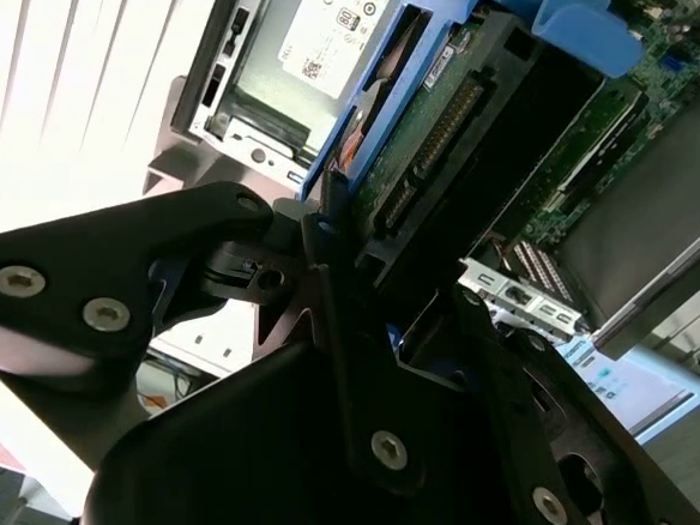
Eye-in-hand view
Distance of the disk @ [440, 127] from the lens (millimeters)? Maybe 109 mm.
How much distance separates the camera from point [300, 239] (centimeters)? Close to 11.6 cm.
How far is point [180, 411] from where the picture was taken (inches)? Maybe 2.6 in.
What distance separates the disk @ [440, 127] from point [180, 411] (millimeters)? Around 81 mm, point to point.
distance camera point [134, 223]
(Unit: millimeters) About 88 mm from the camera.
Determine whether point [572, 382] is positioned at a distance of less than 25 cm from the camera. yes
